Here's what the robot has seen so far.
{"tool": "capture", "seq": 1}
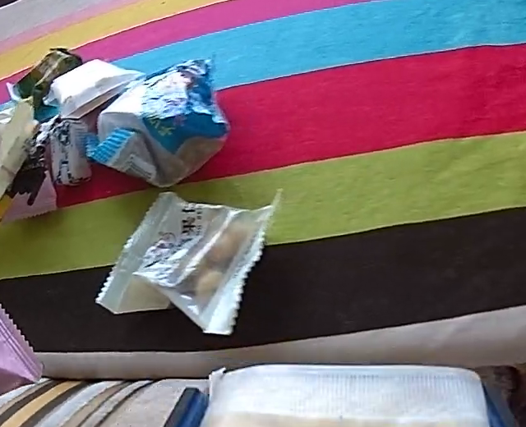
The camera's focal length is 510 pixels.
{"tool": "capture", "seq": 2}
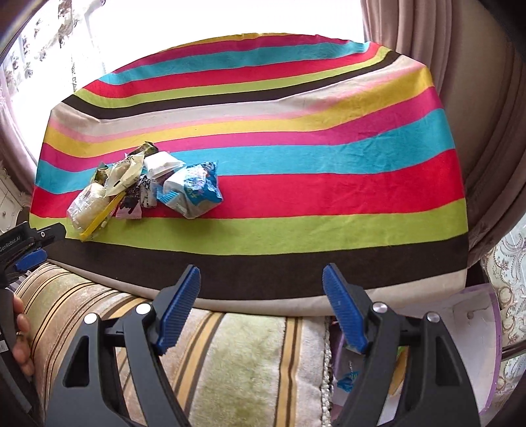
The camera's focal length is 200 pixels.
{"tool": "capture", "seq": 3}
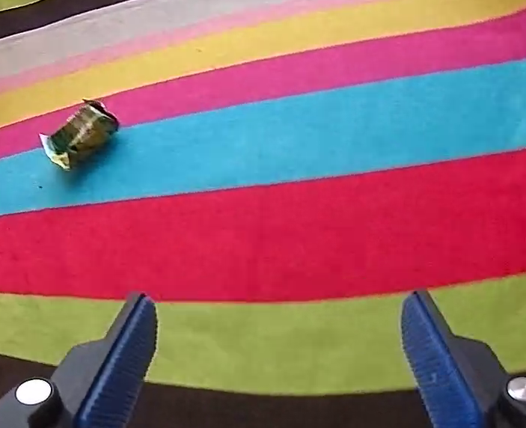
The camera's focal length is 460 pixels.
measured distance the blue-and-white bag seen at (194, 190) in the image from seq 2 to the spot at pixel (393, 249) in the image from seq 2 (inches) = 8.6
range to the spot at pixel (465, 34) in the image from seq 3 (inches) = 10.2
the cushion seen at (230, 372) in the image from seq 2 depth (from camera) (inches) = 4.1
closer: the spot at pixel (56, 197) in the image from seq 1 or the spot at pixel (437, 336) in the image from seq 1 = spot at pixel (437, 336) in the image from seq 1
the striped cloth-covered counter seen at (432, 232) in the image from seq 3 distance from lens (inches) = 8.0
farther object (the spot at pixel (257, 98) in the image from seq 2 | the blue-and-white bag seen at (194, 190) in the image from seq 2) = spot at pixel (257, 98) in the image from seq 2
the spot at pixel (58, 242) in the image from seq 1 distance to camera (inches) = 10.4
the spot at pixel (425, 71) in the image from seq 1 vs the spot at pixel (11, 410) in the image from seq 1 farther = spot at pixel (425, 71) in the image from seq 1
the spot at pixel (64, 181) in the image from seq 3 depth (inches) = 12.6
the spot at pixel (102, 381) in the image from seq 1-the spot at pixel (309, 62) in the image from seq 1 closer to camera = spot at pixel (102, 381) in the image from seq 1
